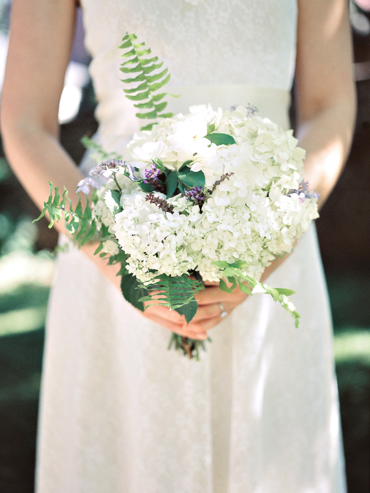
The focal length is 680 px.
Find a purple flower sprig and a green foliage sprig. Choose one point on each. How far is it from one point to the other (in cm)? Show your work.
Purple flower sprig: pixel (106, 169), depth ≈ 78.5 cm
Green foliage sprig: pixel (144, 80), depth ≈ 91.7 cm
Offset across the image ≈ 14.1 cm
Depth offset = 91.7 − 78.5 = 13.2 cm
Total distance = √(offset across the image² + depth offset²) = √(14.1² + 13.2²) = 19.3 cm
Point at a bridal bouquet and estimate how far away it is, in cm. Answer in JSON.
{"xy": [191, 202], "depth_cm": 77.4}
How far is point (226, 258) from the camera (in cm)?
77.8
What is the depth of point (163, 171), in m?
0.809
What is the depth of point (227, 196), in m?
0.765
